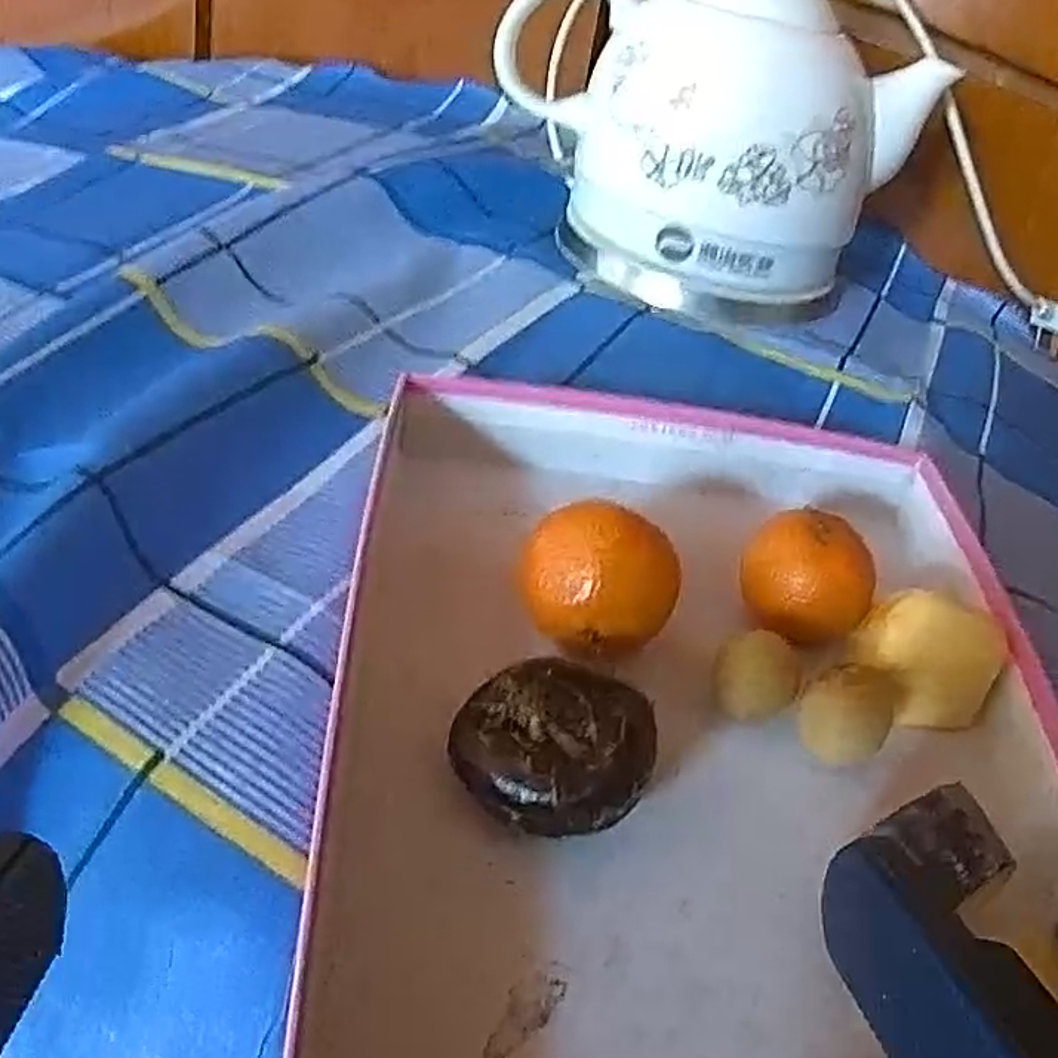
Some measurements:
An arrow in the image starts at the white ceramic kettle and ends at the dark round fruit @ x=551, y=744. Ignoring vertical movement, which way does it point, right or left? left
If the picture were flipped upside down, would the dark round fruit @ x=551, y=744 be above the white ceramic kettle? yes
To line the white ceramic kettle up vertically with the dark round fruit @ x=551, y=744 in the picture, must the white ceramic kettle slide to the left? yes
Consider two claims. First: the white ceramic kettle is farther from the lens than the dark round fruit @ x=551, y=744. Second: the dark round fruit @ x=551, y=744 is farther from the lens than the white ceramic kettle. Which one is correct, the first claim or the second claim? the first claim
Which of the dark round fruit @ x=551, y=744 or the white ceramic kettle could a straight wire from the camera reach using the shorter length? the dark round fruit
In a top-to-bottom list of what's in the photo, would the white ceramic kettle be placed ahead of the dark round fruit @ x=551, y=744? yes
